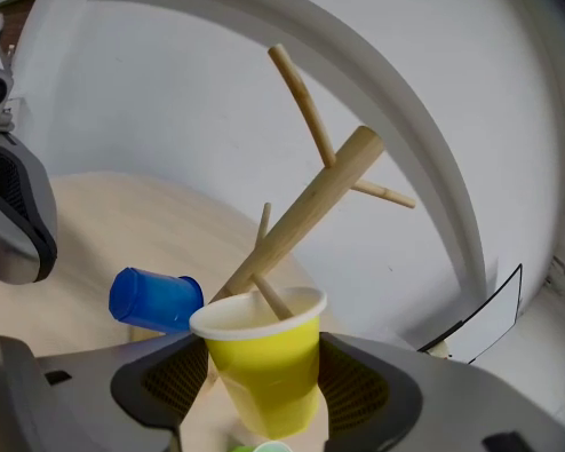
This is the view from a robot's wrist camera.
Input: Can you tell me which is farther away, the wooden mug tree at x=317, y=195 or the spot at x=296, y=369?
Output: the wooden mug tree at x=317, y=195
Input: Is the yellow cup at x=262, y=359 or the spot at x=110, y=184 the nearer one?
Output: the yellow cup at x=262, y=359
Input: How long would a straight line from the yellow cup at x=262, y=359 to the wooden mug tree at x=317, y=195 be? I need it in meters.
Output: approximately 0.097 meters
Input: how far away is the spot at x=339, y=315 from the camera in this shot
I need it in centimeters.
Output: approximately 105.6 centimeters
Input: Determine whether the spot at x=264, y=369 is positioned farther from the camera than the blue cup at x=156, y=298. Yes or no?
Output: no
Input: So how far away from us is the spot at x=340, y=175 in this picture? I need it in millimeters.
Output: approximately 101 millimeters
